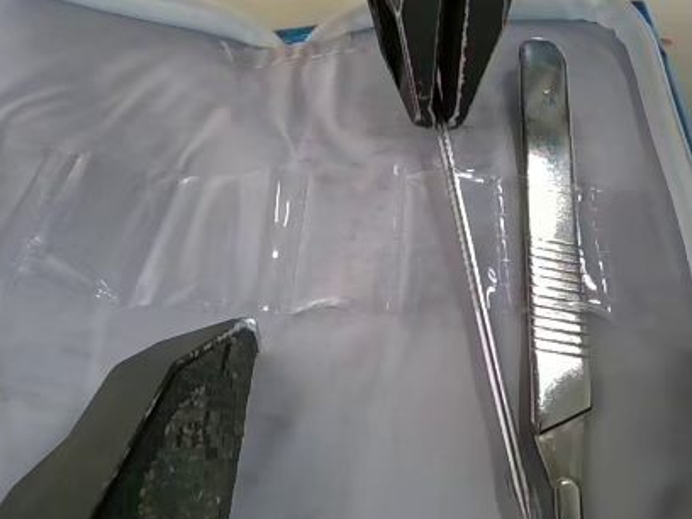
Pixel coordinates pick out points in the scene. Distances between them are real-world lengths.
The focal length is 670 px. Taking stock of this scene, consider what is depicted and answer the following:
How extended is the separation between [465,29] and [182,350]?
6.9 centimetres

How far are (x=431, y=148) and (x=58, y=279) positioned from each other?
73mm

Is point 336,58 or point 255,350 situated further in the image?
point 336,58

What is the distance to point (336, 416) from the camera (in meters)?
0.10

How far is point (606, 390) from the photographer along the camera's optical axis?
9.6 centimetres

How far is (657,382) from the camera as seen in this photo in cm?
9.6

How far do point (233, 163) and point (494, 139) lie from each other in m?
0.05

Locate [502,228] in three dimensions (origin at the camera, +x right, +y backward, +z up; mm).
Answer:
(28, -119, 6)

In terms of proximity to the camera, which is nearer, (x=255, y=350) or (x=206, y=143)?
(x=255, y=350)

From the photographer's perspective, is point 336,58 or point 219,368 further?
point 336,58

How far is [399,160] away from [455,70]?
0.03 meters

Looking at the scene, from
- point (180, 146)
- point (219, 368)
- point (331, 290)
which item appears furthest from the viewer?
point (180, 146)

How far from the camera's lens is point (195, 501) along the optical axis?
0.240ft

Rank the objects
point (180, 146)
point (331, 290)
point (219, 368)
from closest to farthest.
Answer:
1. point (219, 368)
2. point (331, 290)
3. point (180, 146)

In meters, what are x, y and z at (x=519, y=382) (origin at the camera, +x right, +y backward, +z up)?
(0.026, -0.098, -0.019)

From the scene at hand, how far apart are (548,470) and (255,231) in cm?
6.7

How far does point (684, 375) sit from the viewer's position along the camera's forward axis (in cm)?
9.6

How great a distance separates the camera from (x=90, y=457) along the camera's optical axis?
6.3cm

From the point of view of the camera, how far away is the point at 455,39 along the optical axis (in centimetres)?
11.2

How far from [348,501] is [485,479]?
0.02 m

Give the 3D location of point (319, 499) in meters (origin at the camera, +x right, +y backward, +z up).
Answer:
(-0.003, -0.090, -0.032)

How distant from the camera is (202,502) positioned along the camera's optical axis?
75mm

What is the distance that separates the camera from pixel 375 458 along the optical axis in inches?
3.67
